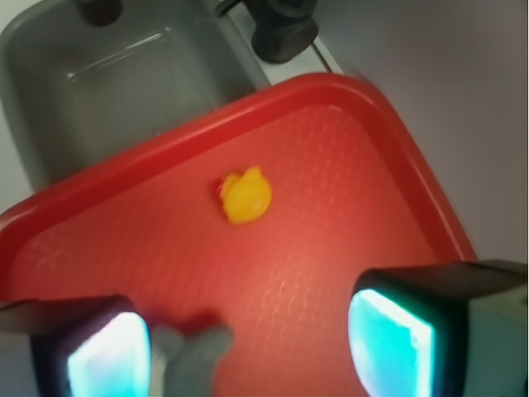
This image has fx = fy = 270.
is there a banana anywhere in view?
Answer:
No, there's no banana in view.
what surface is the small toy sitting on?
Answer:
It's on a red tray with a textured base and a raised rim.
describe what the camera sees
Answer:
A small yellow toy that looks like a rubber duck sits on a red tray, with a grey bin and a black device behind it and two gripper fingers glowing cyan at the bottom of the frame.
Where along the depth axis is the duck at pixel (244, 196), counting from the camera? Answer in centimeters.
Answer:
15.5 cm.
